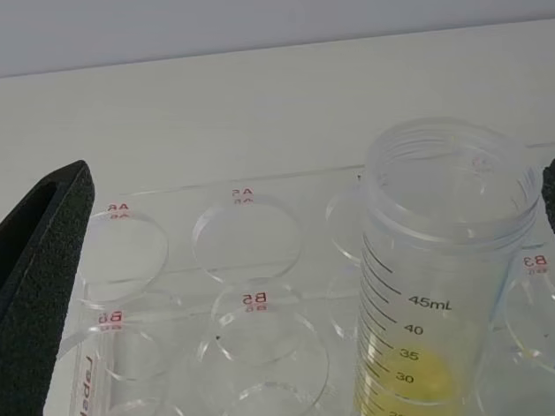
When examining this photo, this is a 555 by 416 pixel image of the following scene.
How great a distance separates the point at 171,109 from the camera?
0.308m

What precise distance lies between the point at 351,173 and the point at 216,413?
0.421ft

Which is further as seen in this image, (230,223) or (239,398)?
(230,223)

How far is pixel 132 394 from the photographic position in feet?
0.672

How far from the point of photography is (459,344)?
11.5cm

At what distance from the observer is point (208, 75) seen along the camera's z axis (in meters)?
0.327

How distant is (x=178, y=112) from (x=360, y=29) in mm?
123

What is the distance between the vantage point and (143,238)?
25.3cm

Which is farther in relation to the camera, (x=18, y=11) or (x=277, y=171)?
(x=18, y=11)

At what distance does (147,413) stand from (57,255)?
121 millimetres

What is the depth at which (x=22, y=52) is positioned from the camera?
1.064 ft

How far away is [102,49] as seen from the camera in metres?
0.329

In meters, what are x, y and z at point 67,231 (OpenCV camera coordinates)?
(-0.038, 0.004, 0.103)

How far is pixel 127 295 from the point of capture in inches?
9.18

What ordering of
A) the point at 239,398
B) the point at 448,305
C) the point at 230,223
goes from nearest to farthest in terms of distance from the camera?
the point at 448,305 → the point at 239,398 → the point at 230,223

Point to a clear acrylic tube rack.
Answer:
(246, 322)

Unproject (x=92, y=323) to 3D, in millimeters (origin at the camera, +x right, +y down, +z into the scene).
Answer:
(-73, 46, 226)

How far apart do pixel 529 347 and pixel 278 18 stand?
8.69 inches
